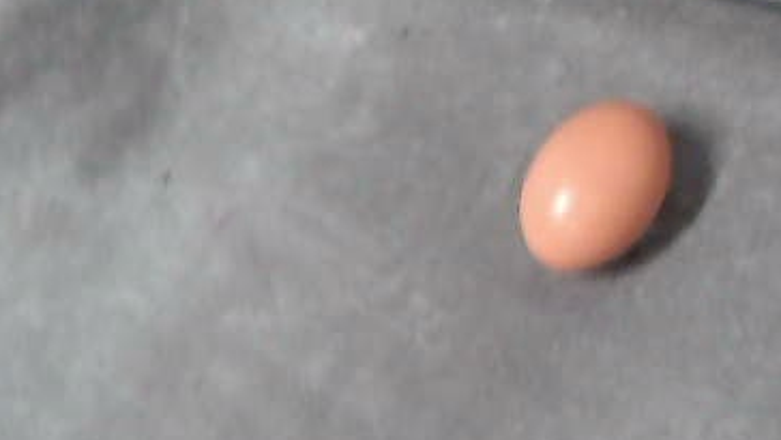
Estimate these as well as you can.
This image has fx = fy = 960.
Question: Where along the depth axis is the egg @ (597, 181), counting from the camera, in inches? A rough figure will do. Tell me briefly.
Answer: The estimated depth of the egg @ (597, 181) from the camera is 12 inches.

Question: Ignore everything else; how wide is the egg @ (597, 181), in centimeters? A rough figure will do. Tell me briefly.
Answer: Measured across, the egg @ (597, 181) comes to 4 centimeters.

